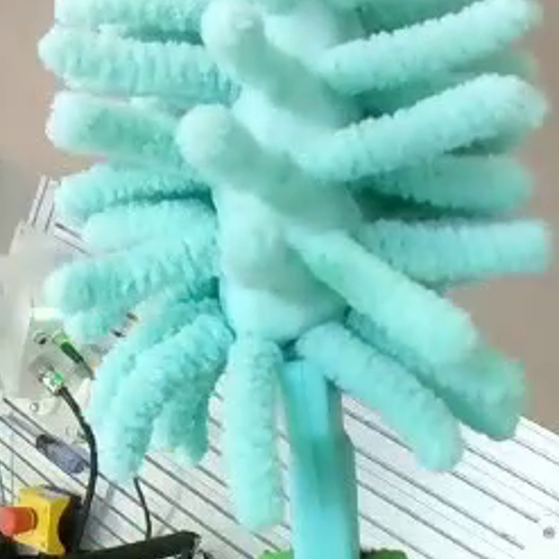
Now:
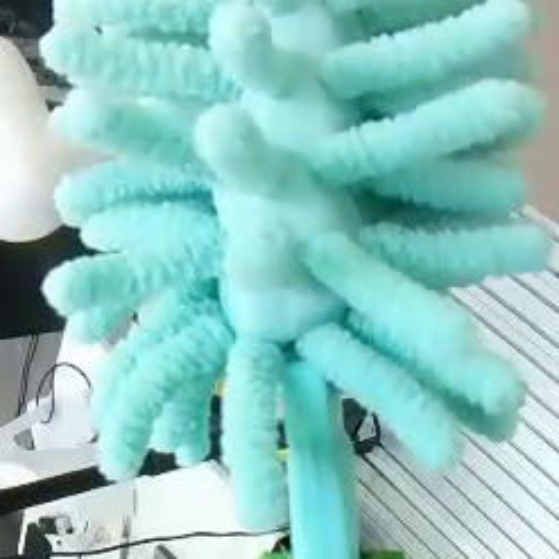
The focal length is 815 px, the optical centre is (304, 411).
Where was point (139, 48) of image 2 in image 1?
moved
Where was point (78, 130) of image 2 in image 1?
on the gripper
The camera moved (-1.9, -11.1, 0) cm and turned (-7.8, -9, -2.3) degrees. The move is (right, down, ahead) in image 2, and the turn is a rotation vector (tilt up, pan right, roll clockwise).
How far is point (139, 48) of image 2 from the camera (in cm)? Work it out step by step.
In image 1: it moved, so can't triangulate
Depth ≈ 9.7 cm
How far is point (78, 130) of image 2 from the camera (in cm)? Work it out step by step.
In image 1: it moves with the camera, so can't triangulate
Depth ≈ 10.5 cm
